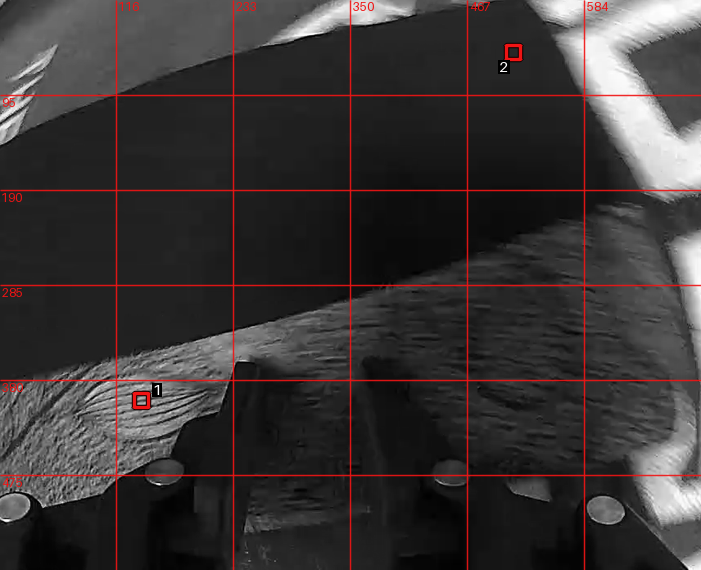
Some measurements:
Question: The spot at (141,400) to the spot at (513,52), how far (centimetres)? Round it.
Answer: Around 16 cm.

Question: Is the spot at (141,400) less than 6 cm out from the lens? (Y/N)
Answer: N

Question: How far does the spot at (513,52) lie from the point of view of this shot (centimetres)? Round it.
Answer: Somewhere near 15 cm.

